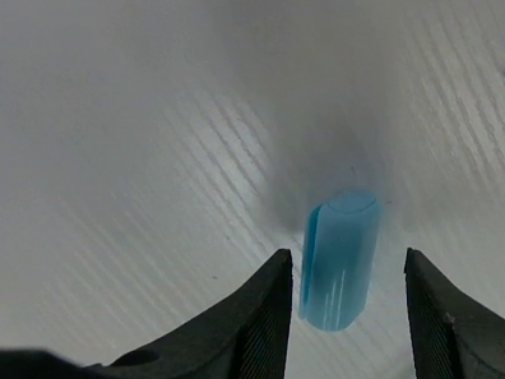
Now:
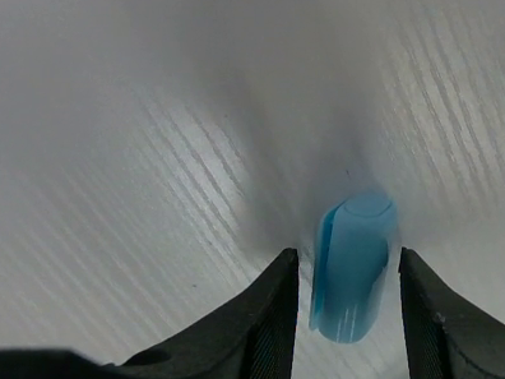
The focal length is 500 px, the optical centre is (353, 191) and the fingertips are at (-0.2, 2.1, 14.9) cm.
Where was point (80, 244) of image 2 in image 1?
[112, 240]
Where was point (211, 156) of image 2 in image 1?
[225, 157]
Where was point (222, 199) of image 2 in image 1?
[237, 197]
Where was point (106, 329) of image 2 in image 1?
[137, 319]
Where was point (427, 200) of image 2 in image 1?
[429, 195]
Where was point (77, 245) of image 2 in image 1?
[109, 241]
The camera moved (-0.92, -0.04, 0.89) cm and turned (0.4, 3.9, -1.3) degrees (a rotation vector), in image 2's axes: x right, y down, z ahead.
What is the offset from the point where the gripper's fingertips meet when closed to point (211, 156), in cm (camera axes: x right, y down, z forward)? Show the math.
Match in image 1: (225, 157)
Lens distortion: small
Without the rotation = (225, 157) rotated by (-0.4, -3.9, 1.3) degrees = (189, 157)
Parallax in x = 189 − 211 = -22 px
Pixels from centre = 189 − 353 = -164 px
Depth = (focal length × move right − pixels from centre × move ahead) / parallax = (500 × (-0.92) − (-164) × 0.89) / (-22) = (-460 − (-145.96)) / (-22) = -314.04 / (-22) = 14.3 cm
Right of the camera = (x − centre x) × depth / focal length = (211 − 353) × 14.3 / 500 = -4.1 cm
Down from the camera = (y − centre y) × depth / focal length = (156 − 191) × 14.3 / 500 = -1.0 cm
From the fingertips = (right, down, depth) − fingertips = (-4.1, -1.0, 14.3) − (-0.2, 2.1, 14.9) = (-3.9, -3.1, -0.6) cm
Would closing now pinch that exact spot? no
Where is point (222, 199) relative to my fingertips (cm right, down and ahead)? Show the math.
Match in image 1: (237, 197)
Lens distortion: small
Without the rotation = (237, 197) rotated by (-0.4, -3.9, 1.3) degrees = (200, 198)
Parallax in x = 200 − 222 = -22 px
Pixels from centre = 200 − 353 = -153 px
Depth = (focal length × move right − pixels from centre × move ahead) / parallax = (500 × (-0.92) − (-153) × 0.89) / (-22) = (-460 − (-136.17)) / (-22) = -323.83 / (-22) = 14.7 cm
Right of the camera = (x − centre x) × depth / focal length = (222 − 353) × 14.7 / 500 = -3.9 cm
Down from the camera = (y − centre y) × depth / focal length = (199 − 191) × 14.7 / 500 = 0.2 cm
From the fingertips = (right, down, depth) − fingertips = (-3.9, 0.2, 14.7) − (-0.2, 2.1, 14.9) = (-3.7, -1.9, -0.2) cm
Would closing now pinch that exact spot? maybe
